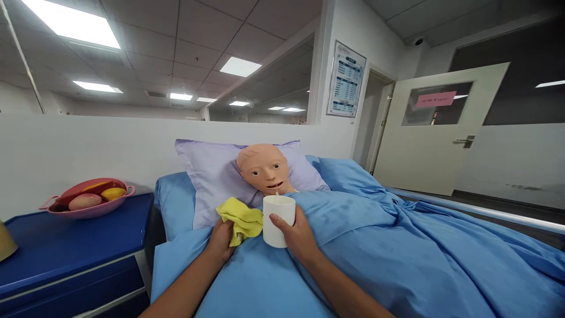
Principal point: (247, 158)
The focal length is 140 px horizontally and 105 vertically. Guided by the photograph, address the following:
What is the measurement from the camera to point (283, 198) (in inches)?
12.04

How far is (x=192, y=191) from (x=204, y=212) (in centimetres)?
11.2

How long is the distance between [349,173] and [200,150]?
2.191 feet

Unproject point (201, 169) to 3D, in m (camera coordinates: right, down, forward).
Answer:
(-0.157, 0.048, 0.468)

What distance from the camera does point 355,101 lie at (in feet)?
5.001

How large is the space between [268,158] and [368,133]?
3.061 m

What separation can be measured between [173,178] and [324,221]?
511 mm

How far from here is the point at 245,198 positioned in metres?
0.438

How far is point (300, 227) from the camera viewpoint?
27.1 cm

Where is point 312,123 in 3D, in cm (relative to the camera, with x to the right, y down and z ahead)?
(65.8, -46.3, 137.3)

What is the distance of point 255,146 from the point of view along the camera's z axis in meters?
0.440

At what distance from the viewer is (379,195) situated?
0.528m

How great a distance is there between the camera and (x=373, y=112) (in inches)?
86.89

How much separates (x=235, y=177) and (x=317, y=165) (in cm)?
55.6

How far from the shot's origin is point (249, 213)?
34.9 cm

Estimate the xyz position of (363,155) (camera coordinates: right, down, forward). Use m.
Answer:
(2.196, -0.077, 2.588)

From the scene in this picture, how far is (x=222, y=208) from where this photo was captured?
370mm

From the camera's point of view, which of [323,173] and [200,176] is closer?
[200,176]

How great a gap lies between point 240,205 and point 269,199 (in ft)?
0.351
